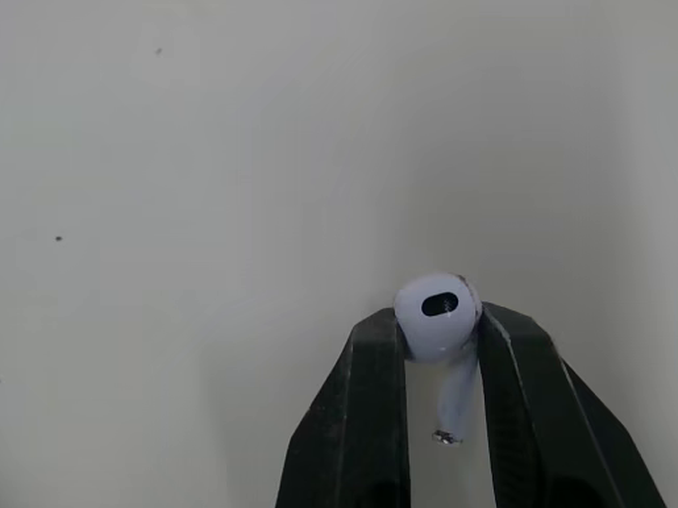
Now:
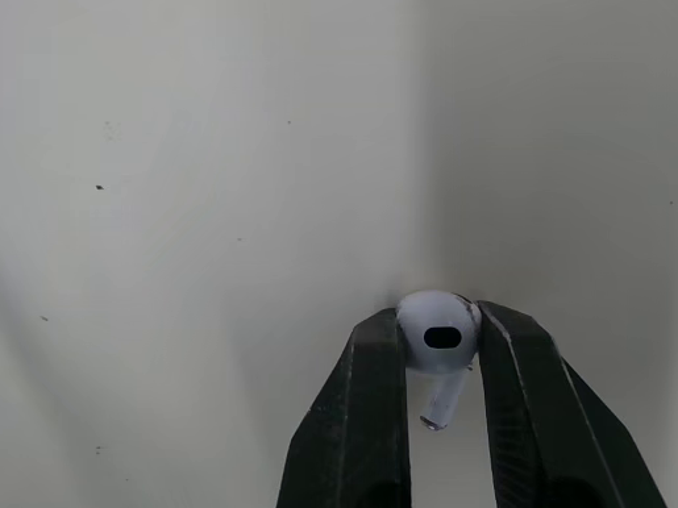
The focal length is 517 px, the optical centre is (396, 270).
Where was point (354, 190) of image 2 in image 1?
[278, 219]
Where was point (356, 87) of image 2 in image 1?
[268, 127]
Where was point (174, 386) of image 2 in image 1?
[108, 461]
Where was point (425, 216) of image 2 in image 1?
[348, 237]
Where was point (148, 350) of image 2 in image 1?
[79, 421]
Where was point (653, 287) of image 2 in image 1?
[582, 280]
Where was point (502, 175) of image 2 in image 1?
[412, 190]
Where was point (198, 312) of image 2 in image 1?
[132, 367]
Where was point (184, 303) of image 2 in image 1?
[118, 359]
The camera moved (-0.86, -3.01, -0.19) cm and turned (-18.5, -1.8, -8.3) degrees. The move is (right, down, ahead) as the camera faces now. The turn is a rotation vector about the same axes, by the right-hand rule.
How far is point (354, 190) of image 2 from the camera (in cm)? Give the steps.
Same point in image 1: (278, 219)
Lens distortion: small
With the camera's turn undone = (278, 219) rotated by (18.5, 1.8, 8.3) degrees = (307, 22)
Disparity in y = 22 - 190 = -168 px
Pixels from centre = 22 - 270 = -248 px
Depth = (focal length · move down - pixels from centre · move ahead) / disparity = (517 · (-3.01) - (-248) · (-0.19)) / (-168) = (-1556.17 - 47.12) / (-168) = -1603.29 / (-168) = 9.5 cm
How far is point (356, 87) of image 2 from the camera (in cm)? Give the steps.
Same point in image 1: (268, 127)
Lens distortion: small
With the camera's turn undone = (268, 127) rotated by (18.5, 1.8, 8.3) degrees = (304, -96)
Disparity in y = -96 - 87 = -183 px
Pixels from centre = -96 - 270 = -366 px
Depth = (focal length · move down - pixels from centre · move ahead) / disparity = (517 · (-3.01) - (-366) · (-0.19)) / (-183) = (-1556.17 - 69.54) / (-183) = -1625.71 / (-183) = 8.9 cm
